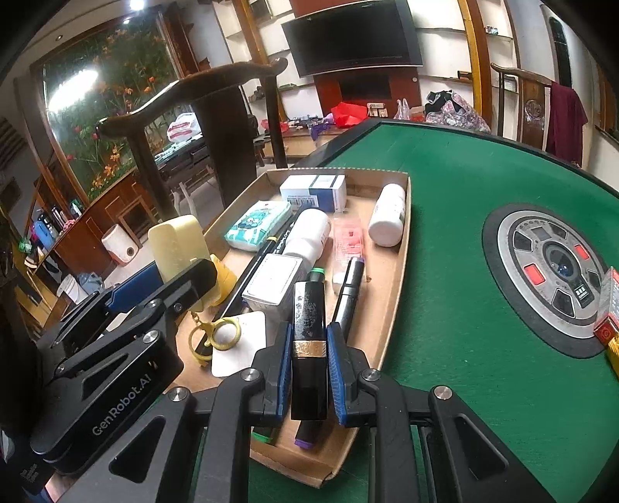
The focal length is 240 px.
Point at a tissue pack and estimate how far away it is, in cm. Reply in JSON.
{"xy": [257, 224], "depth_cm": 25.6}
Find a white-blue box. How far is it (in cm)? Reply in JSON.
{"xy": [314, 192], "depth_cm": 26.8}
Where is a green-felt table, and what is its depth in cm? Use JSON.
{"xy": [464, 194], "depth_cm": 26.3}
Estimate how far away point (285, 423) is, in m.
0.14
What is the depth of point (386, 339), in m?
0.13
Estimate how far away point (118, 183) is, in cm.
182.6
